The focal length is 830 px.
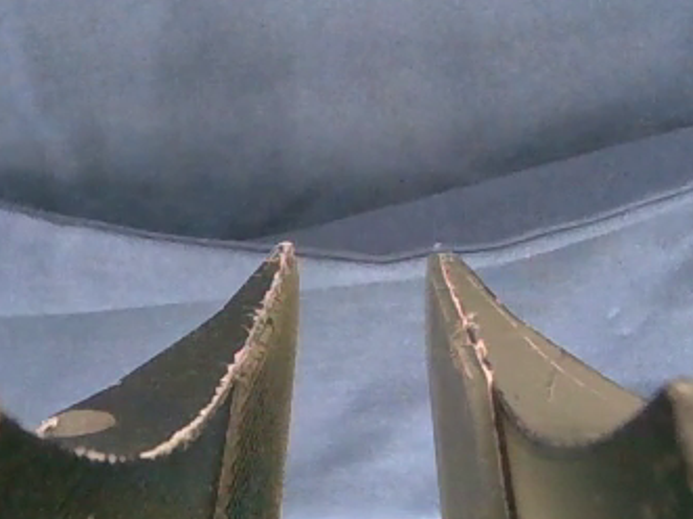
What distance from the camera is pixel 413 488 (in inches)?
10.47

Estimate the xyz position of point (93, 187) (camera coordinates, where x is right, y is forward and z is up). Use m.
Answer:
(-0.071, 0.235, 0.021)

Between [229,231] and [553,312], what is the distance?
0.318 ft

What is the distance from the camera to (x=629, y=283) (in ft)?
0.77

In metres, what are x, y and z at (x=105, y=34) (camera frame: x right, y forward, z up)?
(-0.064, 0.217, 0.060)

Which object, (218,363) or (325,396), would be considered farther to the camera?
(325,396)

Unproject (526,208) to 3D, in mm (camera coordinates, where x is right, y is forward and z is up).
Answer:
(49, 221, 14)

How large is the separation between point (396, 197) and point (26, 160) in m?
0.10

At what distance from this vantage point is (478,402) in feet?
0.29

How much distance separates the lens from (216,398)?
8.9 centimetres

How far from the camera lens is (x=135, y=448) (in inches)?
2.90

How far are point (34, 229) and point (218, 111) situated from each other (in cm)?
5.8

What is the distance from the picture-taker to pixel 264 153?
22.9cm

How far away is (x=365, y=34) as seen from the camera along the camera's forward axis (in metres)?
0.21

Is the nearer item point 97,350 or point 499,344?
point 499,344

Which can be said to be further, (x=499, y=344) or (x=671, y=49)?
(x=671, y=49)

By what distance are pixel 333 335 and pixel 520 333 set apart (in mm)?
144

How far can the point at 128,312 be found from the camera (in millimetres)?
251

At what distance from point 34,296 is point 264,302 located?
13.1 cm

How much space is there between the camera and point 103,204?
0.776 feet

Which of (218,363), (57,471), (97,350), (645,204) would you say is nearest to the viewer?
(57,471)

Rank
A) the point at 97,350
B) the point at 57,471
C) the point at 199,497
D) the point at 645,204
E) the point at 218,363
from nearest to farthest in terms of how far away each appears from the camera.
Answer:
the point at 57,471, the point at 199,497, the point at 218,363, the point at 645,204, the point at 97,350
